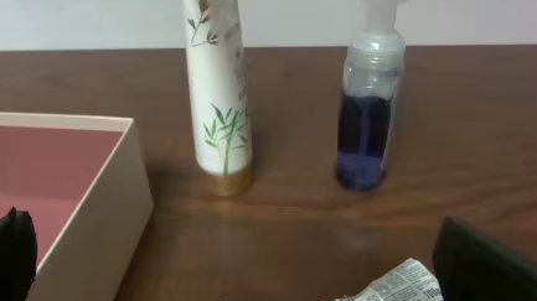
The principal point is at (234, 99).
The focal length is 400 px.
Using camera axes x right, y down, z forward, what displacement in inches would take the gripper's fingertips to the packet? 3.1, 3.0, 5.1
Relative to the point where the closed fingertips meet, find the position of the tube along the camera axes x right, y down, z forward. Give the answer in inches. -0.4, -2.3, 7.3
